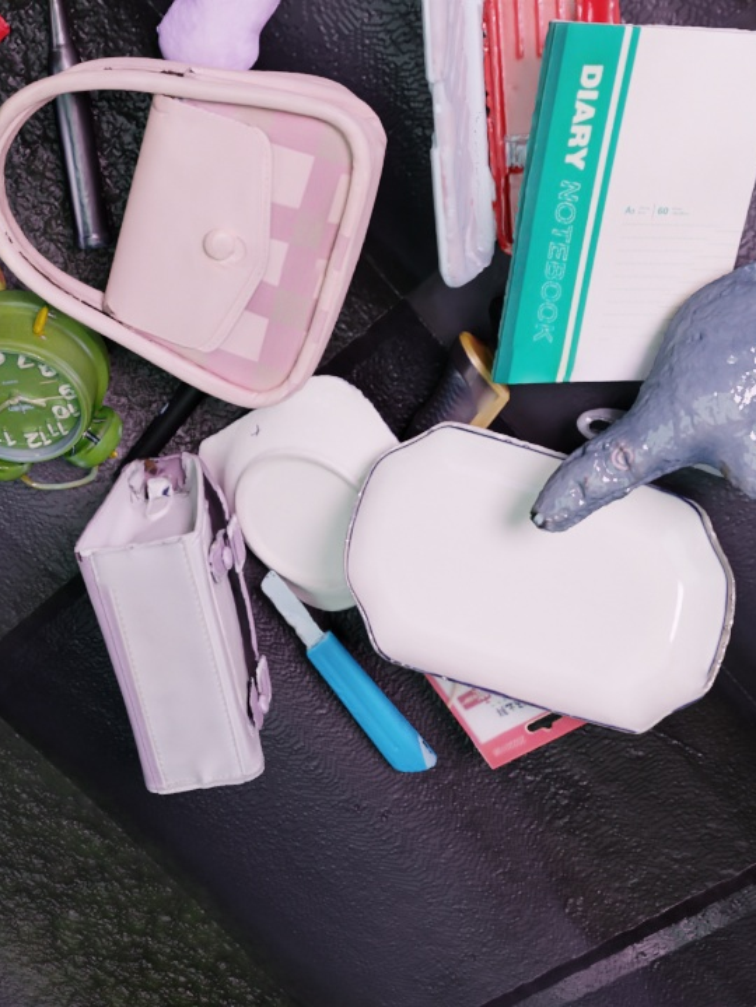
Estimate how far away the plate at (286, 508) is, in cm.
87.9
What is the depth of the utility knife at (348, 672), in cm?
94.4
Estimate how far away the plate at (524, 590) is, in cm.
83.2
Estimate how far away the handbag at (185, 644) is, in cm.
89.0
